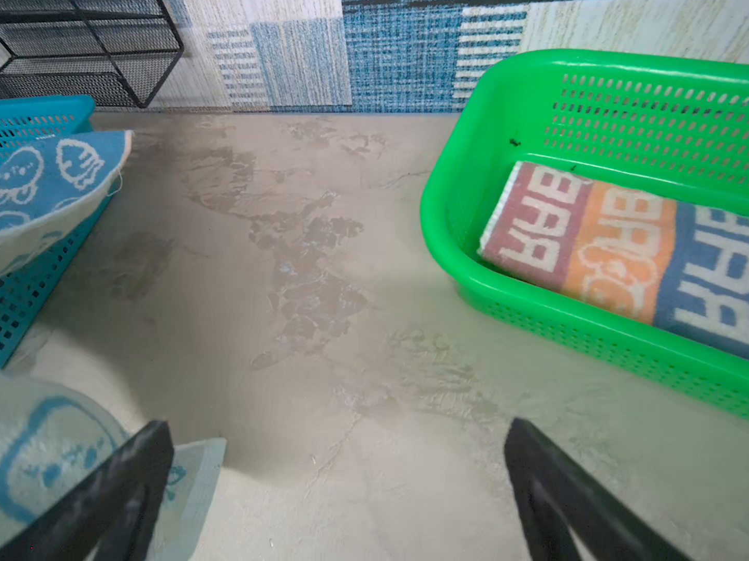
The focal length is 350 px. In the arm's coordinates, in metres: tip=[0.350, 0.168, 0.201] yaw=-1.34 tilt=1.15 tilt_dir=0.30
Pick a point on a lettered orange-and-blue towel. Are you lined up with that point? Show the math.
Lettered orange-and-blue towel: pixel (654, 257)
Spot straight below the gripper: (378, 506)
Gap right in the image: about 0.229 m
Gap up in the image: about 0.143 m
Image right, in the arm's axes = (cos(yaw), sin(yaw)) = (cos(-1.34), sin(-1.34)) = (0.229, -0.973)
Image up, in the arm's axes = (-sin(yaw), cos(yaw)) = (0.973, 0.229)
Move = gap right * image right + gap up * image up = 0.229 * (0.229, -0.973) + 0.143 * (0.973, 0.229) = (0.192, -0.190) m
Goal = tip + move = (0.350, 0.168) + (0.192, -0.190) = (0.542, -0.022) m
Length of the move = sqrt(0.192^2 + (-0.190)^2) = 0.270 m
Lined up (within 0.02 m)? 0.270 >= 0.02, so no
